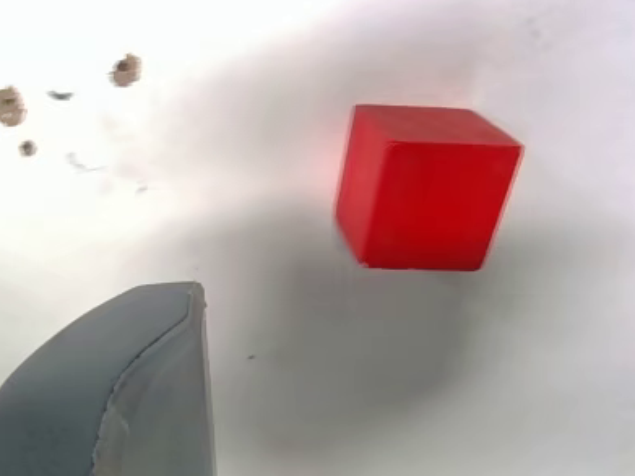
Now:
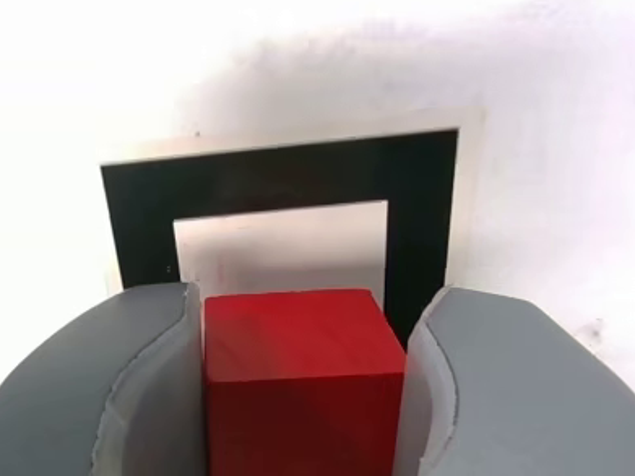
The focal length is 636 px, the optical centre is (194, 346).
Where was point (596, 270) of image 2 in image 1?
out of view
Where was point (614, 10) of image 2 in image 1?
out of view
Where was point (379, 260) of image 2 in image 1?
out of view
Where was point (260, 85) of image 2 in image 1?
out of view
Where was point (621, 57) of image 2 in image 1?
out of view
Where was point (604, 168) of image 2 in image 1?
out of view
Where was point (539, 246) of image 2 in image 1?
out of view
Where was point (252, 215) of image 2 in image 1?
out of view
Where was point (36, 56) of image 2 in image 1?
out of view
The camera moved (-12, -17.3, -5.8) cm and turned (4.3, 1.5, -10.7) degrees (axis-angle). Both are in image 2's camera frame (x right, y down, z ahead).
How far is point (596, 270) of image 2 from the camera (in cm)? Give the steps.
In image 1: out of view, so can't triangulate
Depth ≈ 18.7 cm
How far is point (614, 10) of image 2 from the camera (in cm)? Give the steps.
In image 1: out of view, so can't triangulate
Depth ≈ 15.3 cm
